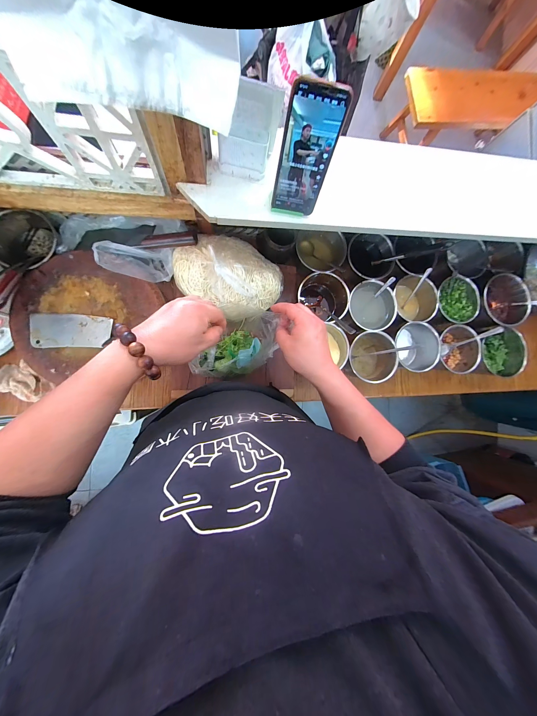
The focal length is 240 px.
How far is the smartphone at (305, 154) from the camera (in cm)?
36.0
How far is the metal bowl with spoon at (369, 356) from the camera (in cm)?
65.9
